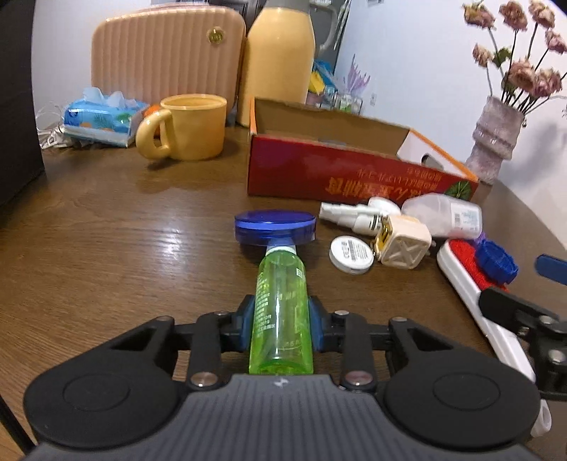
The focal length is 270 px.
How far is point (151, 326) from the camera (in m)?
0.09
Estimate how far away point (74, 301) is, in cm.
14.8
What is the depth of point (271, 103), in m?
0.42
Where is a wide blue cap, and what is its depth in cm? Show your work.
Location: (275, 227)
Edges: (234, 228), (315, 228)
Apparent size = 315 - 234 = 81 px
Real size ≈ 6.3 cm
Depth = focal length × real size / apparent size = 270 × 6.3 / 81 = 21.0 cm
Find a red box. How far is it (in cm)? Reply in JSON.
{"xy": [319, 170], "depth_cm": 27.3}
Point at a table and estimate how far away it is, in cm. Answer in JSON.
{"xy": [124, 248], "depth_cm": 19.8}
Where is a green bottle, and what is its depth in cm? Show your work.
Location: (281, 305)
Edges: (254, 308), (308, 307)
Apparent size = √((308 - 254)² + (308 - 307)²) = 54 px
Real size ≈ 2.7 cm
Depth = focal length × real size / apparent size = 270 × 2.7 / 54 = 13.5 cm
